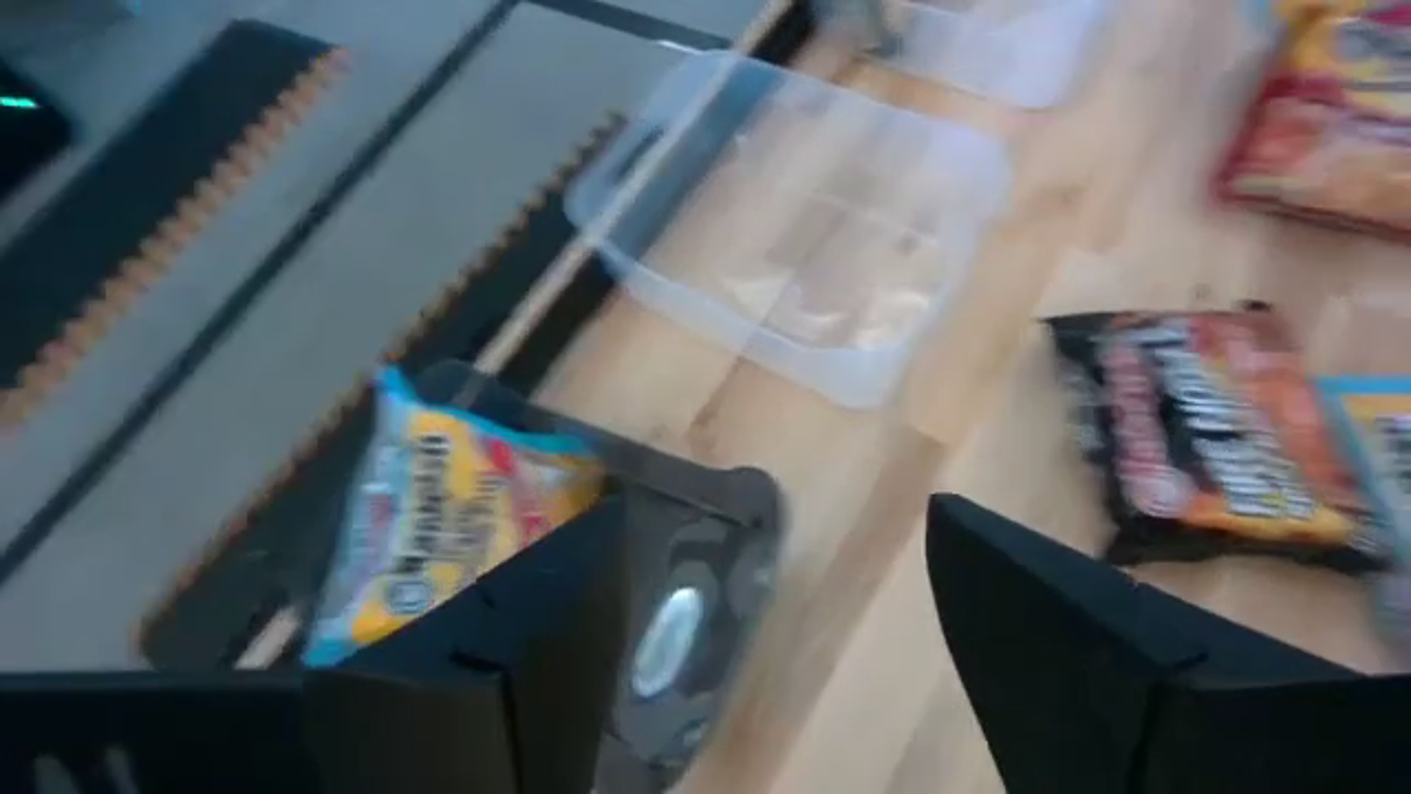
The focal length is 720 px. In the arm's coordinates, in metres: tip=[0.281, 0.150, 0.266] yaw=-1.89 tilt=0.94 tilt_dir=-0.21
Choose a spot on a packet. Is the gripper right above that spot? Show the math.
Packet: at (1202, 433)
Where the gripper would land: (821, 755)
Error right in the image ≈ 0.183 m
Error up in the image ≈ 0.119 m
Image right, in the arm's axes = (cos(yaw), sin(yaw)) = (cos(-1.89), sin(-1.89)) = (-0.314, -0.949)
Image up, in the arm's axes = (-sin(yaw), cos(yaw)) = (0.949, -0.314)
Move = error right × image right + error up × image up = 0.183 × (-0.314, -0.949) + 0.119 × (0.949, -0.314) = (0.055, -0.211) m
Target = tip + move = (0.281, 0.150) + (0.055, -0.211) = (0.336, -0.061) m
Length of the move = √(0.055² + (-0.211)²) = 0.218 m
Lined up (within 0.02 m)? 0.218 ≥ 0.02, so no
